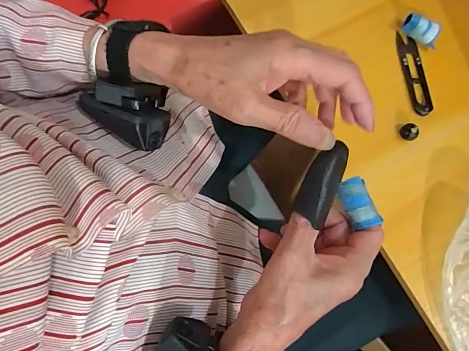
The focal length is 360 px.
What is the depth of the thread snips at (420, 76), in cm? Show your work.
Edge pixels: (399, 31), (421, 116)
Physical size ≈ 9.6 cm
Size in the image = √((421 - 399)² + (116 - 31)²) = 88 px
Depth = focal length · physical size / size in the image = 360 · 9.6 / 88 = 39.3 cm
